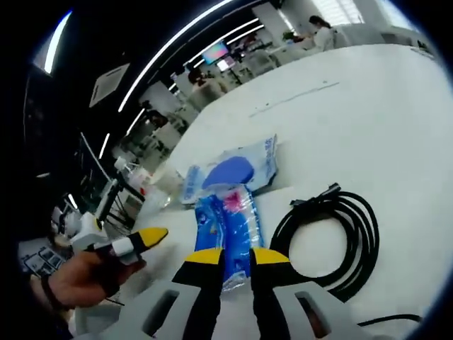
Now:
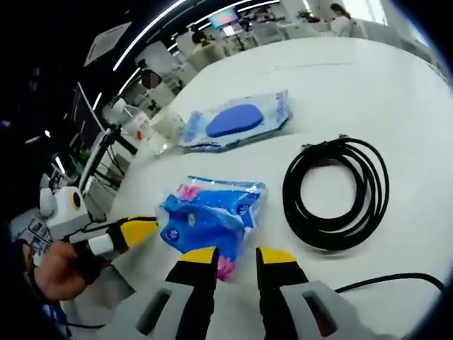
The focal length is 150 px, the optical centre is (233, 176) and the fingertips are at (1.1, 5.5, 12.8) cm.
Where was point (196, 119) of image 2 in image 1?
[194, 174]
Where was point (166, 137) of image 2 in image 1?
[167, 193]
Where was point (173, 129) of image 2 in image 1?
[172, 186]
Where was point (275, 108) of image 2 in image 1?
[264, 160]
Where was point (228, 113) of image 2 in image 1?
[222, 168]
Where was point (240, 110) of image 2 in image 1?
[233, 164]
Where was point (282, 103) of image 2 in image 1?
[270, 153]
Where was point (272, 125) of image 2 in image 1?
[262, 181]
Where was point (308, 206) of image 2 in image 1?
[298, 267]
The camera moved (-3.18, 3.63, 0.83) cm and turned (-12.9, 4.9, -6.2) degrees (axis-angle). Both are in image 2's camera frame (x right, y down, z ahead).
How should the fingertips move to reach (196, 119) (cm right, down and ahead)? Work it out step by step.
In image 1: (194, 174)
Lens distortion: too large to triangulate
Depth by eye ~ 30.2 cm
Right of the camera ~ -8.1 cm
Down from the camera ~ -12.4 cm
Offset = (right, down, depth) - fingertips = (-8.1, -12.4, 30.2) - (1.1, 5.5, 12.8) = (-9.2, -17.9, 17.4) cm
Would closing now pinch that exact spot? no
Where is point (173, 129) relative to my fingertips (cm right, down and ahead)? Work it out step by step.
In image 1: (172, 186)
Lens distortion: too large to triangulate
Depth by eye ~ 27.8 cm
Right of the camera ~ -12.4 cm
Down from the camera ~ -9.7 cm
Offset = (right, down, depth) - fingertips = (-12.4, -9.7, 27.8) - (1.1, 5.5, 12.8) = (-13.5, -15.2, 15.0) cm
Would closing now pinch that exact spot? no
